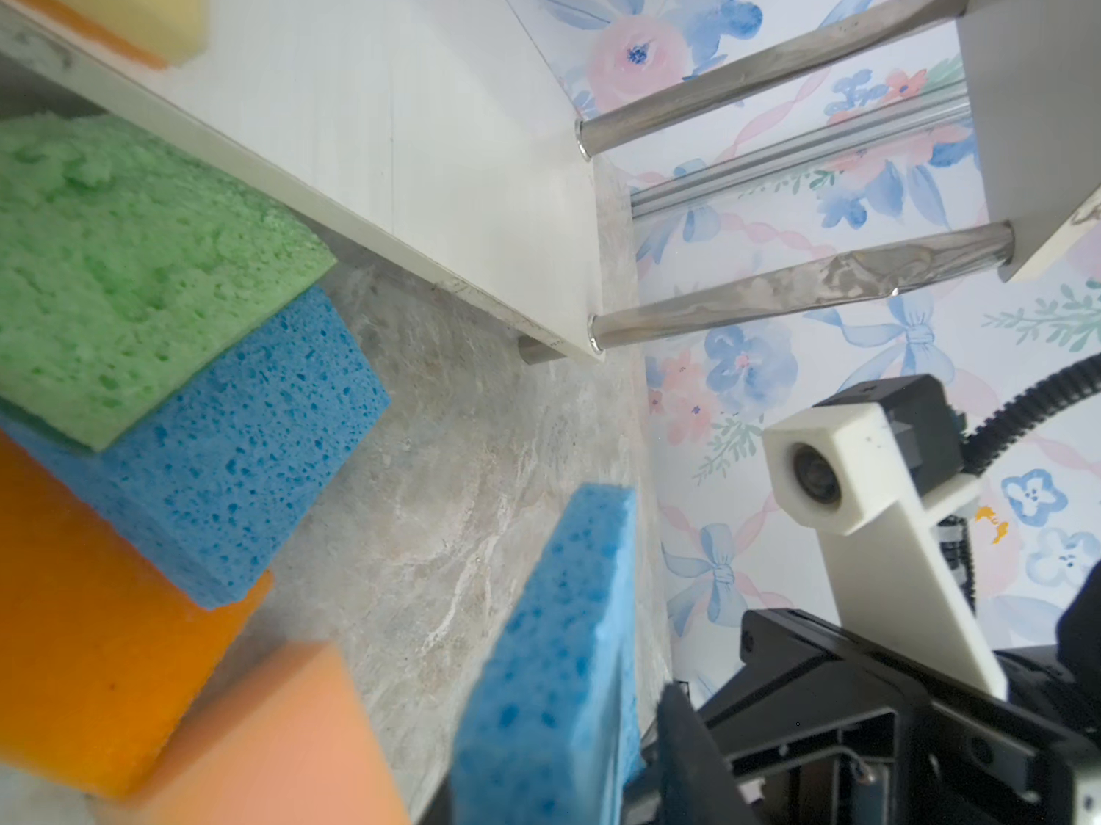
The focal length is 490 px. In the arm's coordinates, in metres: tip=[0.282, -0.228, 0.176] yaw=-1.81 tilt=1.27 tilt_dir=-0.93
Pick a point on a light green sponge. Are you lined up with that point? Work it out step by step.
Light green sponge: at (92, 261)
Spot straight below the gripper: (159, 683)
Gap right in the image ≈ -0.054 m
Gap up in the image ≈ 0.101 m
Image right, in the arm's axes = (cos(yaw), sin(yaw)) = (cos(-1.81), sin(-1.81)) = (-0.237, -0.972)
Image up, in the arm's axes = (-sin(yaw), cos(yaw)) = (0.972, -0.237)
Move = gap right × image right + gap up × image up = -0.054 × (-0.237, -0.972) + 0.101 × (0.972, -0.237) = (0.111, 0.029) m
New position = tip + move = (0.282, -0.228) + (0.111, 0.029) = (0.393, -0.199) m
Length of the move = √(0.111² + 0.029²) = 0.115 m
Lined up (within 0.02 m)? 0.115 ≥ 0.02, so no
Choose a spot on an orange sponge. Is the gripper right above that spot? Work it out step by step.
Orange sponge: at (58, 656)
Spot straight below the gripper: (159, 683)
Gap right in the image ≈ -0.027 m
Gap up in the image ≈ 0.008 m
Image right, in the arm's axes = (cos(yaw), sin(yaw)) = (cos(-1.81), sin(-1.81)) = (-0.237, -0.972)
Image up, in the arm's axes = (-sin(yaw), cos(yaw)) = (0.972, -0.237)
Move = gap right × image right + gap up × image up = -0.027 × (-0.237, -0.972) + 0.008 × (0.972, -0.237) = (0.014, 0.024) m
New position = tip + move = (0.282, -0.228) + (0.014, 0.024) = (0.296, -0.204) m
Length of the move = √(0.014² + 0.024²) = 0.028 m
Lined up (within 0.02 m)? 0.028 ≥ 0.02, so no
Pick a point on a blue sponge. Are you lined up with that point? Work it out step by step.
Blue sponge: at (210, 478)
Spot straight below the gripper: (159, 683)
Gap right in the image ≈ -0.010 m, after correcting for the viewing angle (in raw pixels, the point is right of the landing spot)
Gap up in the image ≈ 0.056 m
Image right, in the arm's axes = (cos(yaw), sin(yaw)) = (cos(-1.81), sin(-1.81)) = (-0.237, -0.972)
Image up, in the arm's axes = (-sin(yaw), cos(yaw)) = (0.972, -0.237)
Move = gap right × image right + gap up × image up = -0.010 × (-0.237, -0.972) + 0.056 × (0.972, -0.237) = (0.057, -0.004) m
New position = tip + move = (0.282, -0.228) + (0.057, -0.004) = (0.339, -0.232) m
Length of the move = √(0.057² + (-0.004)²) = 0.057 m
Lined up (within 0.02 m)? 0.057 ≥ 0.02, so no
